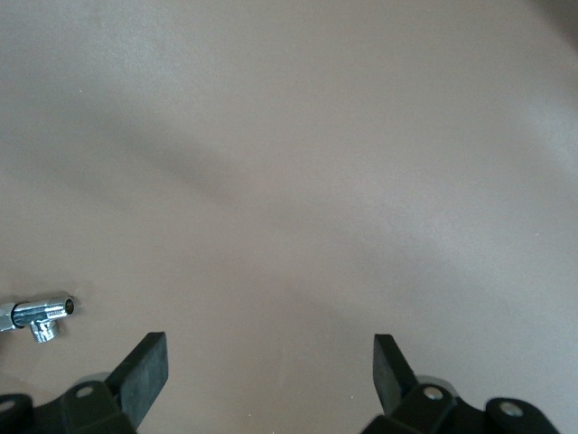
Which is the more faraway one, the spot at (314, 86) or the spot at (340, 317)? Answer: The spot at (340, 317)
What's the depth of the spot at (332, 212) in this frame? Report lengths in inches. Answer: Around 13.0in
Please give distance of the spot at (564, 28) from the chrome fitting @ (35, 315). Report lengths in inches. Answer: Around 21.1in
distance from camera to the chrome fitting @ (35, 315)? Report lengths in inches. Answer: Around 12.4in
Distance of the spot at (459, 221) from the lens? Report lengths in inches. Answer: Around 13.5in
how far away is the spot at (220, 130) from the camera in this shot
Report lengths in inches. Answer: Around 12.1in
